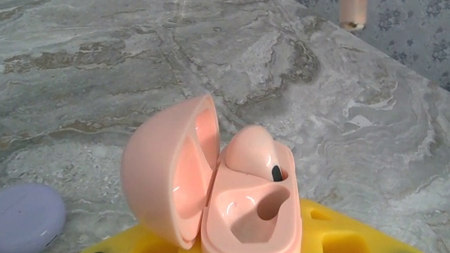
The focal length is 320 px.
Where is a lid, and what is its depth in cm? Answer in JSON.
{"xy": [169, 163], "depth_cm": 5.7}
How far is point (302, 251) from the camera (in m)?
0.06
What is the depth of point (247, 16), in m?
0.52
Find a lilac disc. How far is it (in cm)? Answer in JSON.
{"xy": [21, 218], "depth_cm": 19.8}
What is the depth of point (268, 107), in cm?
37.8
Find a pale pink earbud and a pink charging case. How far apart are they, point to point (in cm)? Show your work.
Pale pink earbud: at (251, 152), depth: about 8.0 cm
Pink charging case: at (181, 190), depth: about 6.4 cm
Difference in the image plane: about 1.5 cm
Depth difference = 8.0 - 6.4 = 1.6 cm
Total distance = sqrt(difference in the image plane^2 + depth difference^2) = sqrt(1.5^2 + 1.6^2) = 2.2 cm
